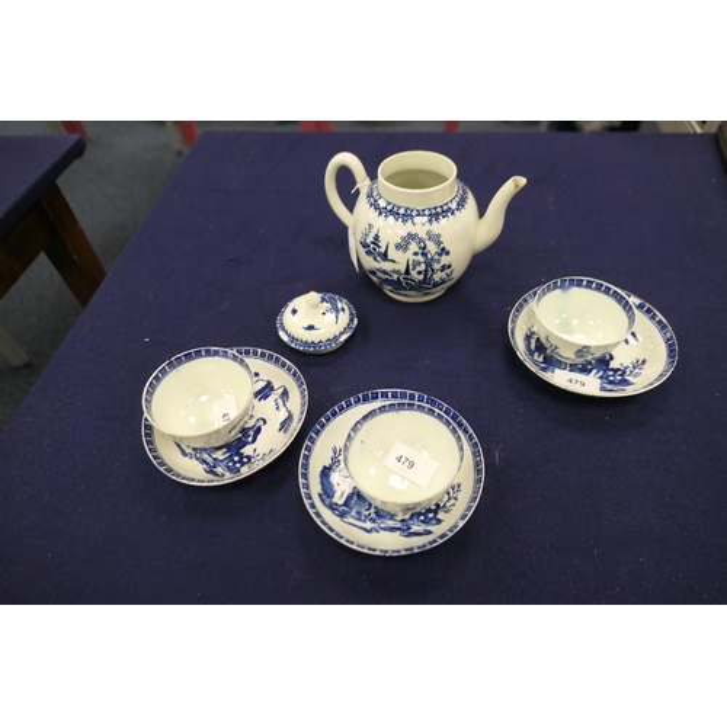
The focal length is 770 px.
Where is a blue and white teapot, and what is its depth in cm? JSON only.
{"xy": [416, 221], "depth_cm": 59.6}
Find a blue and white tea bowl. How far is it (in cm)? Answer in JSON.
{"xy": [199, 396], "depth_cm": 60.2}
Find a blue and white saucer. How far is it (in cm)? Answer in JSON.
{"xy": [361, 511], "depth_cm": 53.1}
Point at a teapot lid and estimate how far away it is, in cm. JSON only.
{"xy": [317, 322], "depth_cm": 64.3}
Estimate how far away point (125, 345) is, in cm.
66.6
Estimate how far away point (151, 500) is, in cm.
56.7
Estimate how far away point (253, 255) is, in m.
0.746
